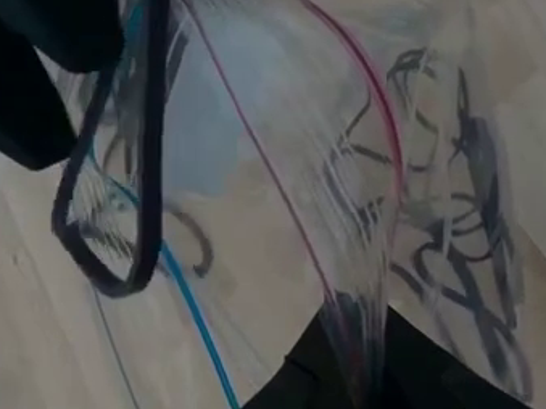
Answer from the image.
How far is point <356, 52> from where the picture was taken?
around 23.9 centimetres
Need depth of point <113, 395> from the camera.
around 31.3 centimetres
Is point <290, 61> more than 20 centimetres from where the picture was taken?
yes
What distance is point <456, 84> from the camera at?
around 21.6 centimetres
How far is point <24, 156> from me, looking through this camera?
around 10.2 centimetres
Which has more distance from the camera: point <482, 23> or point <5, 182>?
point <5, 182>
